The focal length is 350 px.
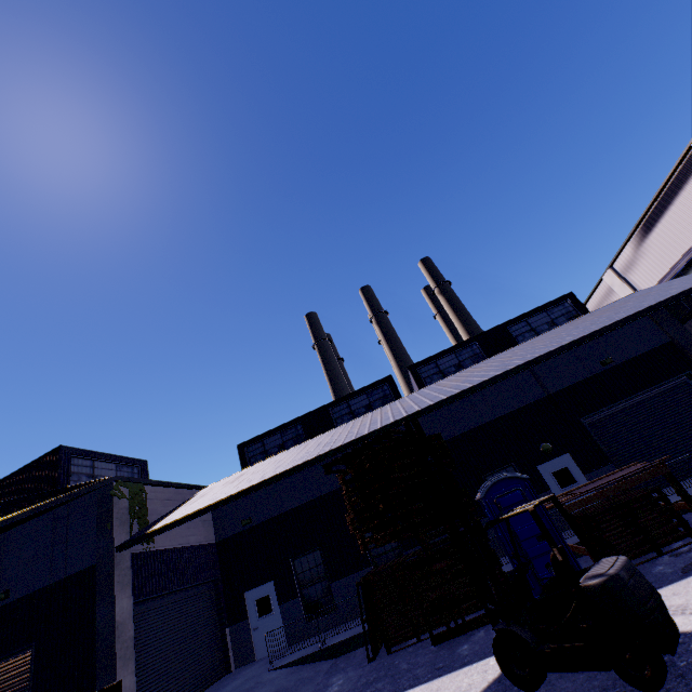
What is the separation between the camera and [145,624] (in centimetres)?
1201

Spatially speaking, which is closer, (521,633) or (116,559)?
(521,633)

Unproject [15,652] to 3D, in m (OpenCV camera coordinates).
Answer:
(-10.84, 10.06, 11.35)

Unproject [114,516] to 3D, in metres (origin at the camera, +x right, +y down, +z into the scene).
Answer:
(-8.22, 6.04, 12.27)

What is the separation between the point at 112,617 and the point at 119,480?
431cm

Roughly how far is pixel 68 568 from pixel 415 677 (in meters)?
12.1

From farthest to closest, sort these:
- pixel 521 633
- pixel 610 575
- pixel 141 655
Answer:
pixel 141 655 > pixel 521 633 > pixel 610 575

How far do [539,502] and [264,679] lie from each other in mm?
11491

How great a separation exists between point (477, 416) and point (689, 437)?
823cm

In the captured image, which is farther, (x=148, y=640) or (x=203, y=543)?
(x=203, y=543)

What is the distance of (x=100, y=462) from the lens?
1669 centimetres

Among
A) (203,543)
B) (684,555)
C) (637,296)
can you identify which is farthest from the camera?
(203,543)

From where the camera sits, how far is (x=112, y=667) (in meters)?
10.2

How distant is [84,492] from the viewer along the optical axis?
1171 centimetres

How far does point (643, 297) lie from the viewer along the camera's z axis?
13.4 m

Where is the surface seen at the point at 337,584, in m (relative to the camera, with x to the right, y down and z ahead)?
(-0.35, 10.35, 15.02)

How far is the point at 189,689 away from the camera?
1250cm

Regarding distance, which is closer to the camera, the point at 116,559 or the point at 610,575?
the point at 610,575

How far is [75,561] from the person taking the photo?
12102mm

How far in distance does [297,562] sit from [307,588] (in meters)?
1.10

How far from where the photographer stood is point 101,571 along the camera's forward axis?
37.8 ft

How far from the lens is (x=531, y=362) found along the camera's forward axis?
430 inches

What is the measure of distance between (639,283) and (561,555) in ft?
58.8
